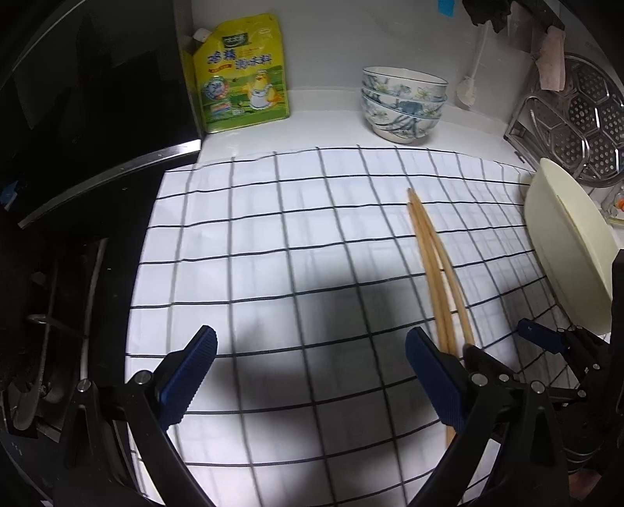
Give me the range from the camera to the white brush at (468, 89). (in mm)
The depth is 296 mm.

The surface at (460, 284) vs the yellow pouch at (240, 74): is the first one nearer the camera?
yes

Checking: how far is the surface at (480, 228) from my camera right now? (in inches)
I'd say 8.6 in.

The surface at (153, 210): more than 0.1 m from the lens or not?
yes

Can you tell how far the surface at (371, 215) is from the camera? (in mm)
Close to 215 mm.

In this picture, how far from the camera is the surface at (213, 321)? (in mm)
Roughly 156 mm from the viewpoint.

